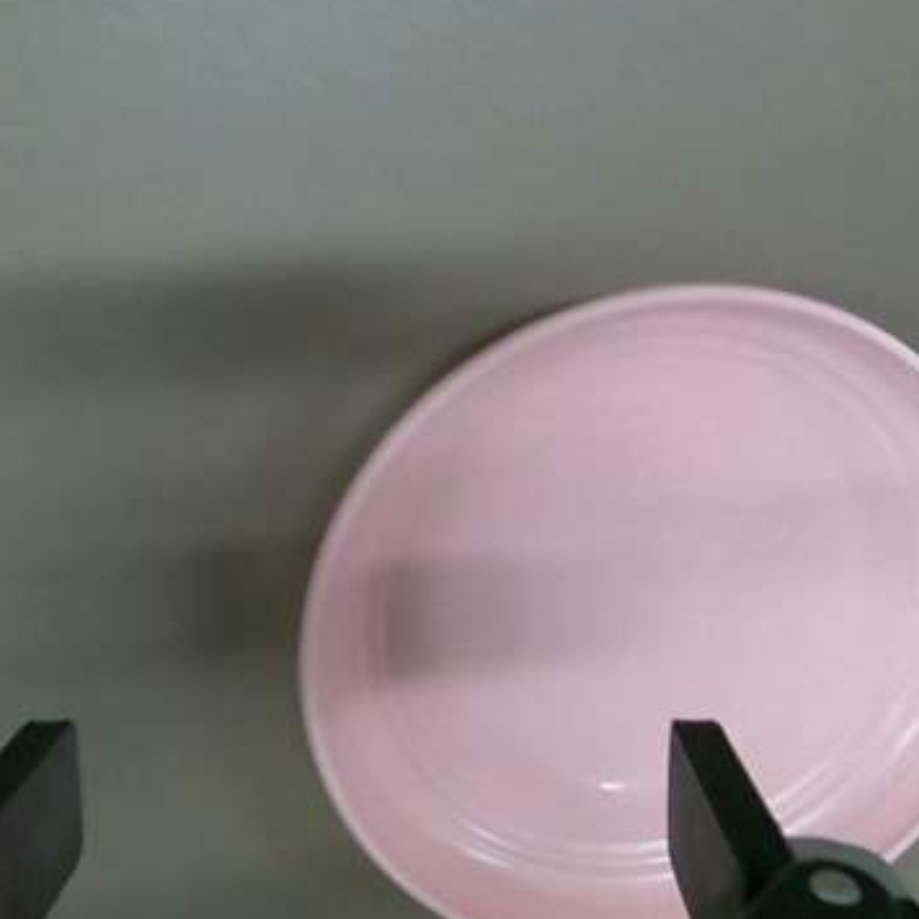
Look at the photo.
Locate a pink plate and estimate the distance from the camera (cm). (x=664, y=584), 29 cm
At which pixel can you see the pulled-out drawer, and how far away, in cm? This photo doesn't show any pulled-out drawer.
